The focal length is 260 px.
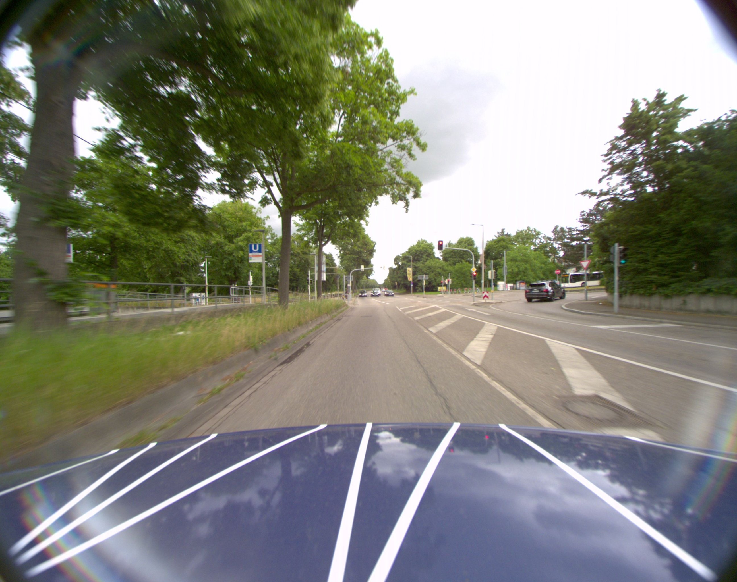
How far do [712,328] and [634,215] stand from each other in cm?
664

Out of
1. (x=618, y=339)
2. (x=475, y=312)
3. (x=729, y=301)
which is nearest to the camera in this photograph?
(x=618, y=339)

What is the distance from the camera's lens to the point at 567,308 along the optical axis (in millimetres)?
15814

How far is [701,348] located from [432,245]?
7513cm

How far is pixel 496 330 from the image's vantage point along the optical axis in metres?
9.43

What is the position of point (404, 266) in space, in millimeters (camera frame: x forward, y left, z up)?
(77728, -10324, 8094)

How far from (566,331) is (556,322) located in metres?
2.62

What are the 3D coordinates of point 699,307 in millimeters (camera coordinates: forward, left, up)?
(10795, -13756, -569)

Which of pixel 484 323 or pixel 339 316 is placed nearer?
pixel 484 323

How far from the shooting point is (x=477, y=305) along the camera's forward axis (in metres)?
21.3

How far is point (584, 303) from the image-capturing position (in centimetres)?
1837

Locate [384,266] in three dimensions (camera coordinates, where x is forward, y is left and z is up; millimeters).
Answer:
(50193, -2753, 5260)

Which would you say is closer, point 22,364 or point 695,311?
point 22,364

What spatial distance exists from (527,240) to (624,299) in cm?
6653

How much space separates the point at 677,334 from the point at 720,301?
501 centimetres

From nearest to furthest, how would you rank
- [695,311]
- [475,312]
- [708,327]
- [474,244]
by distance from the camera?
[708,327] → [695,311] → [475,312] → [474,244]

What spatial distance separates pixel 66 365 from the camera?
2.96 m

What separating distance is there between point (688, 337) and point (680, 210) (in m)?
7.37

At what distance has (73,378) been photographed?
2751 millimetres

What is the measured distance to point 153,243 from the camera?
2029 cm

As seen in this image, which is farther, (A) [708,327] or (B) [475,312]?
(B) [475,312]

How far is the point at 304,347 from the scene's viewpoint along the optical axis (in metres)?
7.82

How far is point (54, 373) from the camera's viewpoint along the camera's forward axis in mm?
2876
